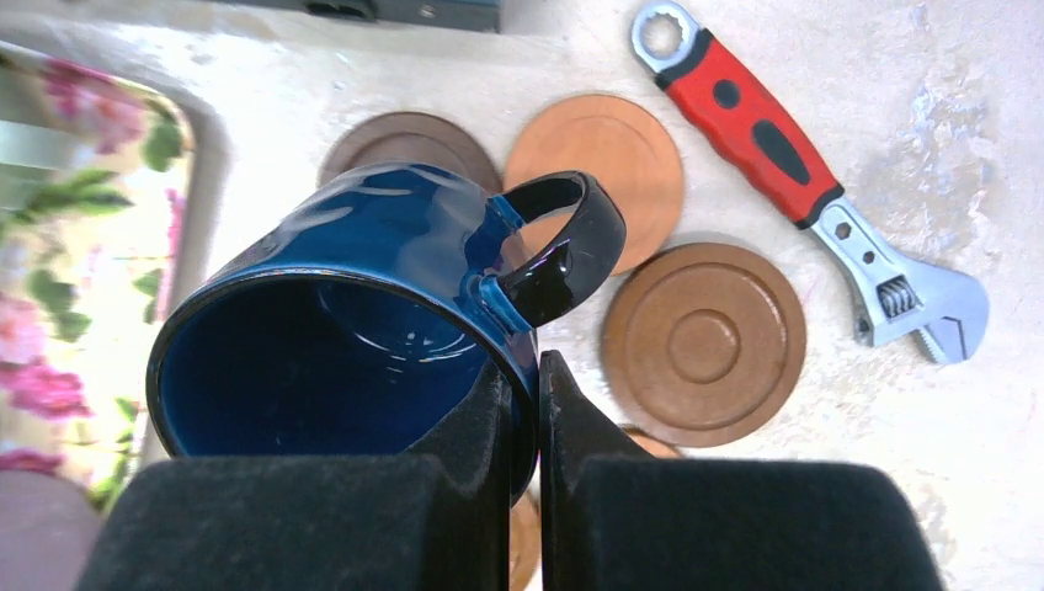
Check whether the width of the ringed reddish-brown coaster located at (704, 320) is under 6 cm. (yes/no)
no
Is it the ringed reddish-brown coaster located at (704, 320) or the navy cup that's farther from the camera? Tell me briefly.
The farther one is the ringed reddish-brown coaster.
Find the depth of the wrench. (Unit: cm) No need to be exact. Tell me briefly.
It's about 28 cm away.
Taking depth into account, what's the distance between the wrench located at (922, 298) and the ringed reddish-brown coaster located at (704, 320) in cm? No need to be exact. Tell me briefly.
That's roughly 12 cm.
